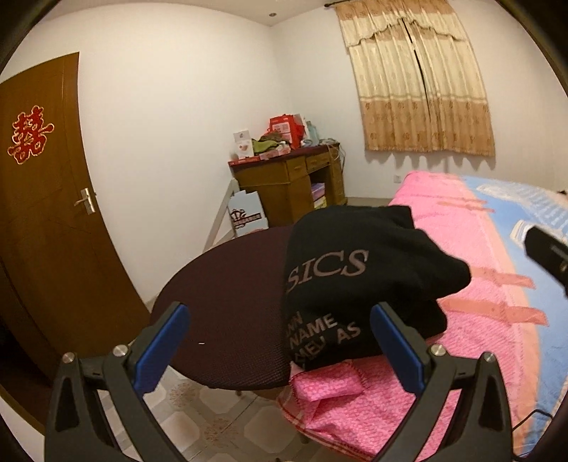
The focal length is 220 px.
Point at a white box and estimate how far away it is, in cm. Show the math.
Position in the image: (246, 213)
Endpoints: (229, 216), (262, 206)
Size in the image = √((262 − 229)² + (216 − 206)²) = 34 px
Actual size ≈ 28.2 cm
Depth = focal length × actual size / size in the image = 220 × 28.2 / 34 = 182.5 cm
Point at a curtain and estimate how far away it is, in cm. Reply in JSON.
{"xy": [419, 82], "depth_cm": 125.6}
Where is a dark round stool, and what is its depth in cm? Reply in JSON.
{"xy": [227, 302], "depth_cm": 36.9}
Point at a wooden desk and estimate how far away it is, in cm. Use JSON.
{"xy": [294, 185], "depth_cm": 152.9}
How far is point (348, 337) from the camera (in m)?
0.174
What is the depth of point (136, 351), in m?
0.066
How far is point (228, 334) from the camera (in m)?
0.294
